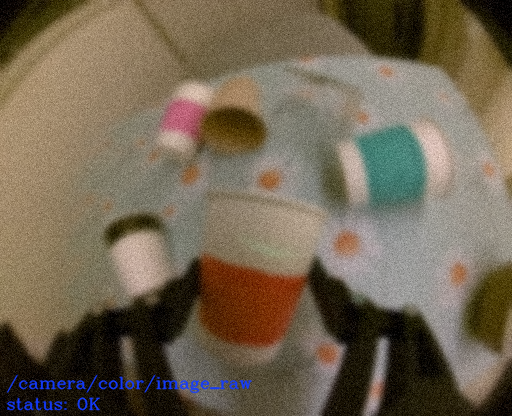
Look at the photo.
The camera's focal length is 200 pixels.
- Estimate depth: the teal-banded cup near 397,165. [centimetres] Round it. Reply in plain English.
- 11 centimetres or so.
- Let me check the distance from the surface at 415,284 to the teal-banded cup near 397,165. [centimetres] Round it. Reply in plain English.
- Approximately 11 centimetres.
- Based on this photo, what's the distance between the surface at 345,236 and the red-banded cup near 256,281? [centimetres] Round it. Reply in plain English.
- About 11 centimetres.
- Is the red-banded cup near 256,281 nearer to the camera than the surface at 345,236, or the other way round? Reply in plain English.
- The red-banded cup near 256,281 is closer.
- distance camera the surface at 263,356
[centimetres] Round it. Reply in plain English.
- The surface at 263,356 sits about 9 centimetres away.
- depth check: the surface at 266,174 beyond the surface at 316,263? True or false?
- true
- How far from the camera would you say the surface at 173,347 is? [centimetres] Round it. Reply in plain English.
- 17 centimetres or so.
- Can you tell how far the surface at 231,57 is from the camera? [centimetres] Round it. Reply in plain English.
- Its depth is about 38 centimetres.
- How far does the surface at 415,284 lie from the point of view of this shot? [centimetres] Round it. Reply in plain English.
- Depth: 12 centimetres.
